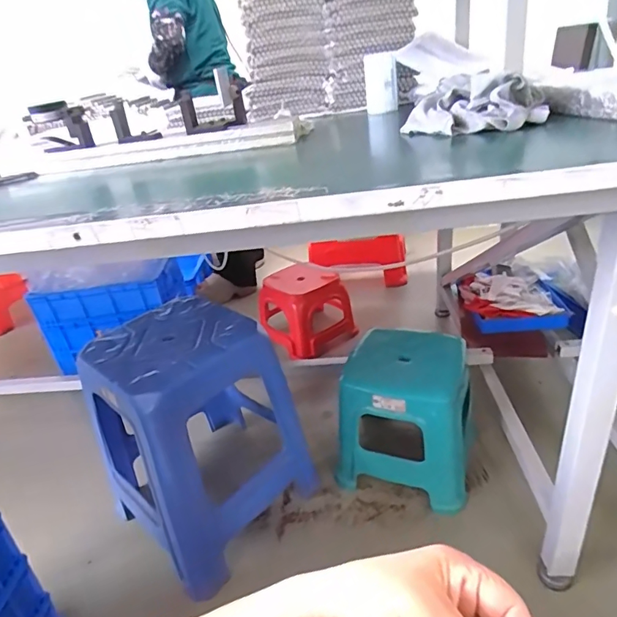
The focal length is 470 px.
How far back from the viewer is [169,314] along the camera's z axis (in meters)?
0.977

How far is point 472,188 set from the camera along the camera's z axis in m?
0.382

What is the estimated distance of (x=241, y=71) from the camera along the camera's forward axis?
1679 mm

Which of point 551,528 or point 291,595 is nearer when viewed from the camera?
point 291,595

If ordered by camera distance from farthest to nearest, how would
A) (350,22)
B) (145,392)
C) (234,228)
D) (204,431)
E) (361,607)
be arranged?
1. (204,431)
2. (350,22)
3. (145,392)
4. (234,228)
5. (361,607)

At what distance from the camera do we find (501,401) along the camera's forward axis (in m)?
1.094

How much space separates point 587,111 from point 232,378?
2.162 ft

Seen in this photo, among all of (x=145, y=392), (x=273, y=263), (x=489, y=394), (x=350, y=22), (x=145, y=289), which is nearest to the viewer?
(x=145, y=392)

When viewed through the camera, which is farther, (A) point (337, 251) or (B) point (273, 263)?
(B) point (273, 263)

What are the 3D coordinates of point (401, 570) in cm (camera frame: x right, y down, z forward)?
(5.6, 15.8, 28.3)

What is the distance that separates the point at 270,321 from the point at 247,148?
101.0 centimetres

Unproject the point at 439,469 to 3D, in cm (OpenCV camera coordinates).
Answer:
(26.4, 32.6, 94.6)

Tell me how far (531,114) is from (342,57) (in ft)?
1.642

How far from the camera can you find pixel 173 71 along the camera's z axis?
1.511 metres

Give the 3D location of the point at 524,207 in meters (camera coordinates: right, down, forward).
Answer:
(0.228, -0.106, 0.494)

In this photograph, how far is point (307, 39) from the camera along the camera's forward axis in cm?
90.4

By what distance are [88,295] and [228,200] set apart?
1162 mm

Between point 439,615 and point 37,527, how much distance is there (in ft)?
4.486

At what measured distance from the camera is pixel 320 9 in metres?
0.878

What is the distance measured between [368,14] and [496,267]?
0.804m

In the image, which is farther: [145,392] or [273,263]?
[273,263]

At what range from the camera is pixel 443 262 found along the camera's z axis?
149.1 cm

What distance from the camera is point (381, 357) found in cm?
97.0
